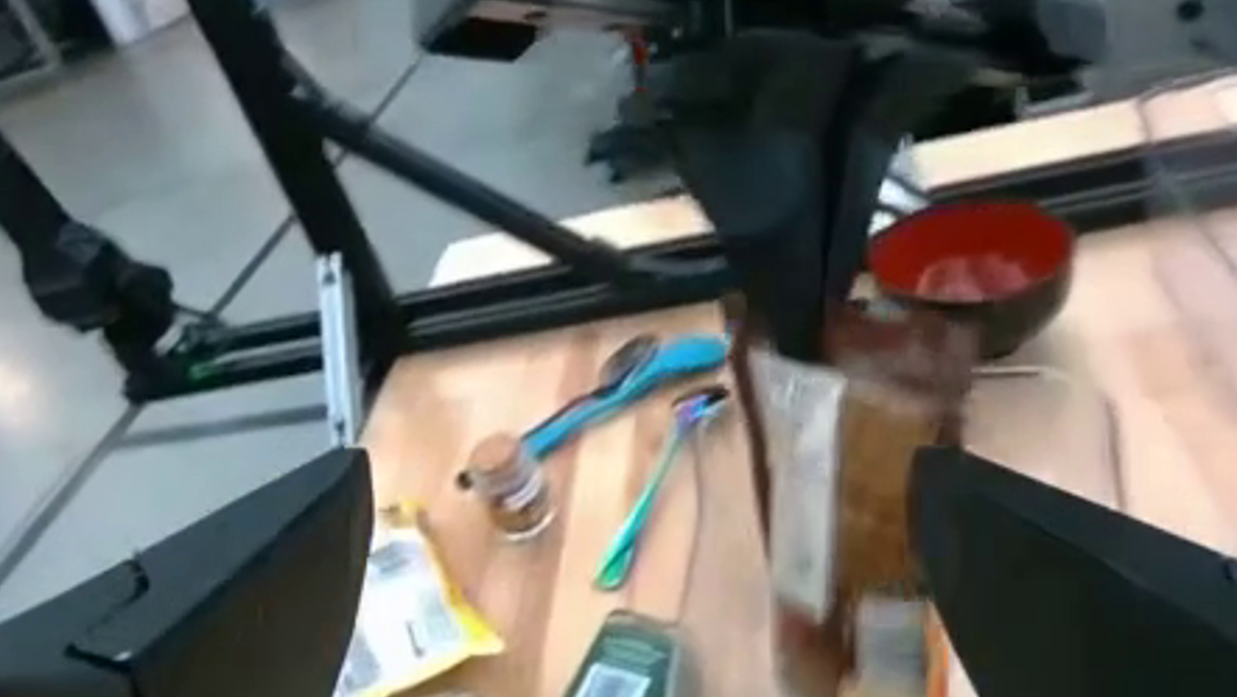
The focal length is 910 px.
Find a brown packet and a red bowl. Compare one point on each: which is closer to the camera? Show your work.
Brown packet: pixel (840, 415), depth ~ 20.4 cm
Red bowl: pixel (972, 261), depth ~ 56.5 cm
Comparison: 20.4 < 56.5
Closer to the camera: brown packet
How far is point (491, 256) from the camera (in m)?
0.869
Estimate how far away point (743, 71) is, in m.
0.198
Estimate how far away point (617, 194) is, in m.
2.772
